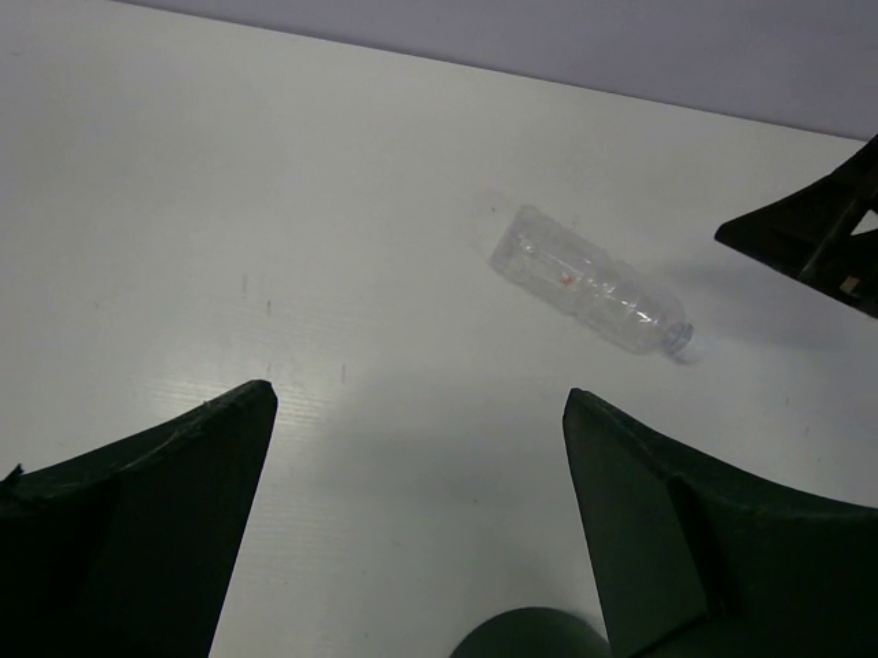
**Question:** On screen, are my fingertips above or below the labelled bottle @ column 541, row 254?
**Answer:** below

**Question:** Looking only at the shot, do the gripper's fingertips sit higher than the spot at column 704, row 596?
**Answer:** yes

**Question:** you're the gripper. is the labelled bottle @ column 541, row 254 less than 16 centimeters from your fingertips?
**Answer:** no

